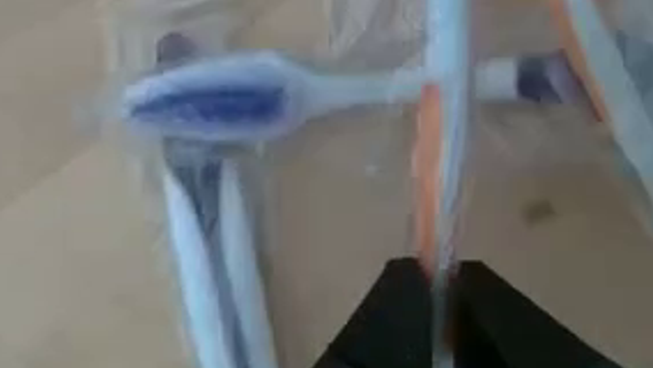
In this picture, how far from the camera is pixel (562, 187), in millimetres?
123 mm
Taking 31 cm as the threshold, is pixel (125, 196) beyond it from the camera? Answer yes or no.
No
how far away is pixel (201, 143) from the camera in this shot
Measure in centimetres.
13.4 cm
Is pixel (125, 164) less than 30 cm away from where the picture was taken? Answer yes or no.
Yes
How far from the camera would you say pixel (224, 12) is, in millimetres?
130 mm
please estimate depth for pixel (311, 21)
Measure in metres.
0.127 m
